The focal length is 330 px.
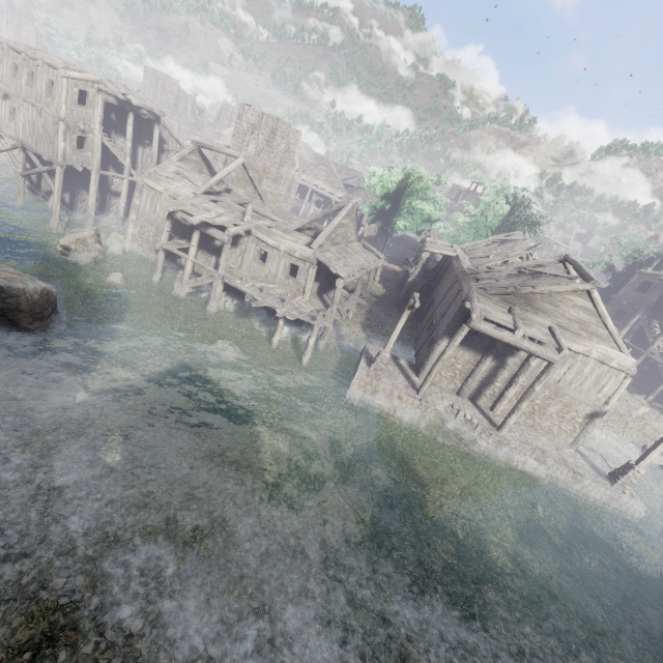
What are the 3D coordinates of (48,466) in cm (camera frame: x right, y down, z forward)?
(-803, 383, 940)

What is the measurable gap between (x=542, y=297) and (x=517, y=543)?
1133 centimetres

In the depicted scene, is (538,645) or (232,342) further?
(232,342)

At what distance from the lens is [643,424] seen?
2459 centimetres

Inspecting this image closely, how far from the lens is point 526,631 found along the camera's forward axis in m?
10.1

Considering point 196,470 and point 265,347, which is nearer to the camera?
point 196,470

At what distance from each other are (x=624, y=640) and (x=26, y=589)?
1721 centimetres

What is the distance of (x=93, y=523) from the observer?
28.0 ft

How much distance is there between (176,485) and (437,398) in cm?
1344

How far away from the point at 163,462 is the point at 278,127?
109 ft

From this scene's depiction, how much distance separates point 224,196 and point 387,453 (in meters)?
22.6

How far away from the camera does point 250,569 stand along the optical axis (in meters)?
8.95

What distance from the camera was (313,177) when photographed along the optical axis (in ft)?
160

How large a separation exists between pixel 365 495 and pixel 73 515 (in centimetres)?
907

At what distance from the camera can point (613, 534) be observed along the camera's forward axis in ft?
50.6

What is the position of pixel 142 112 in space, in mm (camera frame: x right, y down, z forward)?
(-14605, -16926, 25609)

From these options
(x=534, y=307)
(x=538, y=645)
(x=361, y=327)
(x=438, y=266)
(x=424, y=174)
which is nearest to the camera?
(x=538, y=645)

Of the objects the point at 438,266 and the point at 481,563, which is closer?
the point at 481,563

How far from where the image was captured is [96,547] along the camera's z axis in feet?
26.5

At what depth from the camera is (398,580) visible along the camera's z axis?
33.2 feet

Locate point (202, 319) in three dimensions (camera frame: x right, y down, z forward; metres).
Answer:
(-7.76, -0.72, 19.95)

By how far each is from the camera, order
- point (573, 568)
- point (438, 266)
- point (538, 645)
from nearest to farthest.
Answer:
point (538, 645) → point (573, 568) → point (438, 266)

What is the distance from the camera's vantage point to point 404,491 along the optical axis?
13.5 metres
